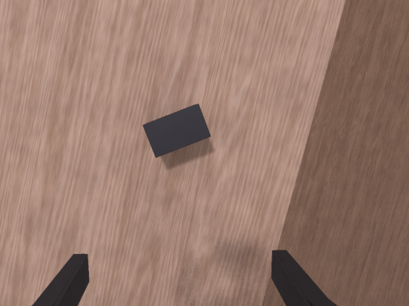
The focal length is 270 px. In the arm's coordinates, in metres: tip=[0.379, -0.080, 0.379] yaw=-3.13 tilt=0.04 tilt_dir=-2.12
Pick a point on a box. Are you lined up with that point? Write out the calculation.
Box: at (177, 130)
Spot straight below the gripper: (173, 154)
Offset right in the picture ~ 0.004 m
Offset up in the picture ~ 0.039 m
Picture right, in the arm's axes = (cos(yaw), sin(yaw)) = (cos(-3.13), sin(-3.13)) = (-1.000, -0.012)
Picture up, in the arm's axes = (-sin(yaw), cos(yaw)) = (0.012, -1.000)
Move = offset right * picture right + offset up * picture up = 0.004 * (-1.000, -0.012) + 0.039 * (0.012, -1.000) = (-0.004, -0.039) m
New position = tip + move = (0.379, -0.080) + (-0.004, -0.039) = (0.375, -0.119) m
Length of the move = sqrt((-0.004)**2 + (-0.039)**2) = 0.039 m
Lined up (within 0.02 m)? 0.039 >= 0.02, so no
